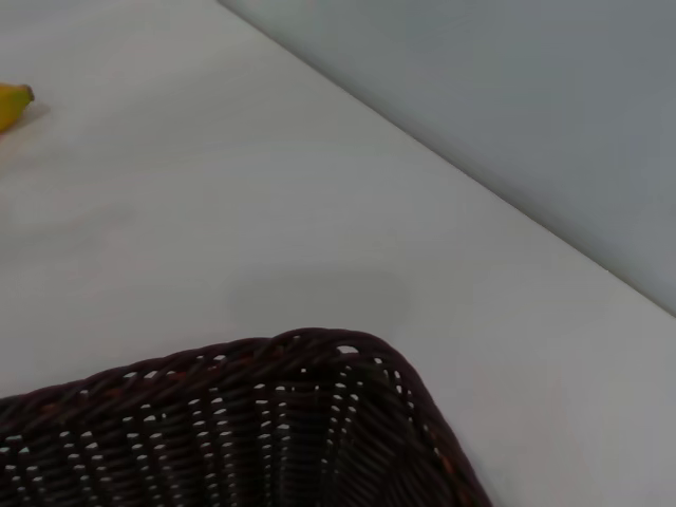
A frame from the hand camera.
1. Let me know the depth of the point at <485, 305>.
15.3 inches.
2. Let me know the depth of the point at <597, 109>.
14.2 inches.
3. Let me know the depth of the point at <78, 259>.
15.6 inches.
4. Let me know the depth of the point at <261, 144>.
18.4 inches.
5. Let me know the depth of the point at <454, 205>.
17.3 inches.
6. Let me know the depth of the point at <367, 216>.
16.9 inches.
